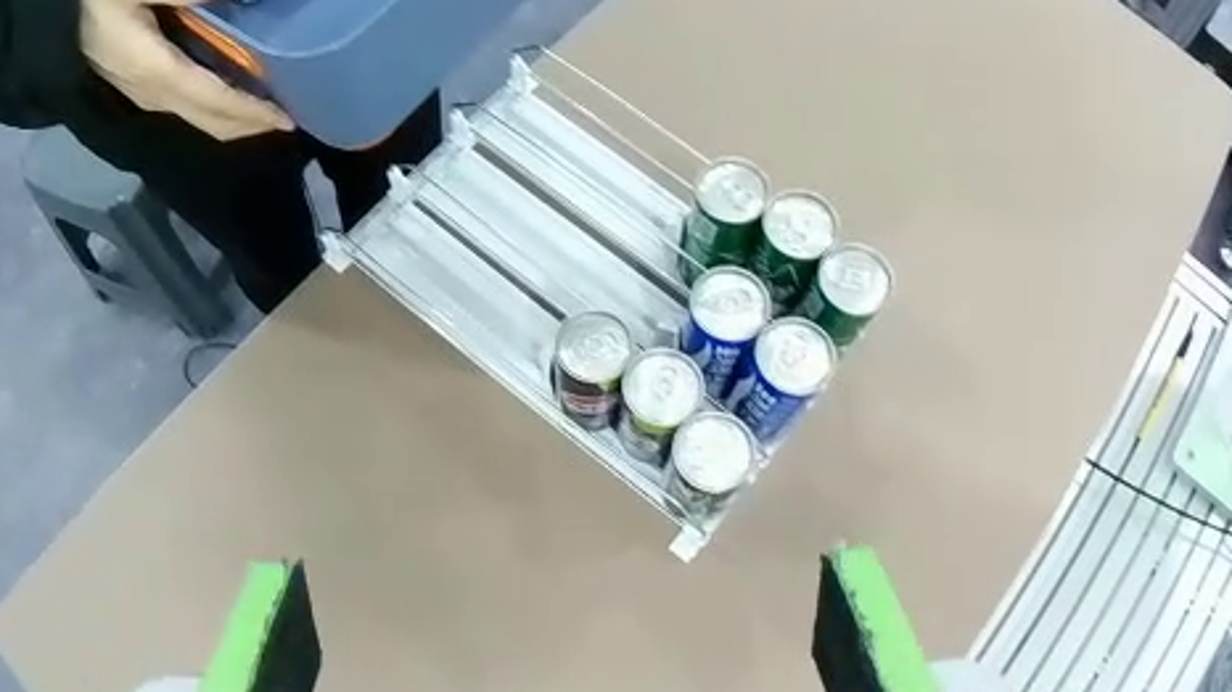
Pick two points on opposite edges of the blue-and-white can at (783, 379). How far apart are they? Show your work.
Physical size ~ 4.9 cm
Opposite edges: (751, 352), (810, 402)
Size in the image = sqrt((810 - 751)**2 + (402 - 352)**2) = 77 px
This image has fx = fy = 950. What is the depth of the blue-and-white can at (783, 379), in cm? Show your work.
Depth = focal length * physical size / size in the image = 950 * 4.9 / 77 = 60.5 cm
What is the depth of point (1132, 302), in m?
0.757
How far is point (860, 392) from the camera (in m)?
0.727
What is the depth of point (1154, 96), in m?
0.851
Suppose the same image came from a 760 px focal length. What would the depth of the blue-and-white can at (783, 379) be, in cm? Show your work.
Depth = focal length * physical size / size in the image = 760 * 4.9 / 77 = 48.4 cm
